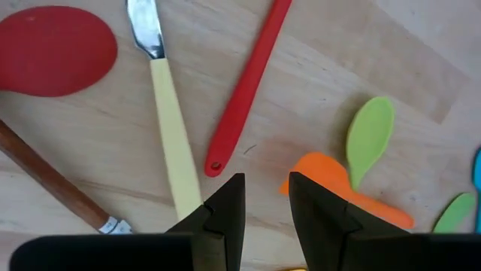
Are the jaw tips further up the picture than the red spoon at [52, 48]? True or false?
False.

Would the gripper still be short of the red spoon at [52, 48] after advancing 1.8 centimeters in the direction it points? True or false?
True.

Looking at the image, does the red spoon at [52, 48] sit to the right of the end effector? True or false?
False.

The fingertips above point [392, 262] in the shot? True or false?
True.

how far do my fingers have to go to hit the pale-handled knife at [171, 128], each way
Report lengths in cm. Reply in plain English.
5.6 centimeters left, 0.8 centimeters up and 5.2 centimeters forward in the hand's frame.

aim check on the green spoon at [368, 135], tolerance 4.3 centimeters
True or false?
False.

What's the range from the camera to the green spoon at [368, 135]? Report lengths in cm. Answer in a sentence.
It's about 20.3 centimeters away.

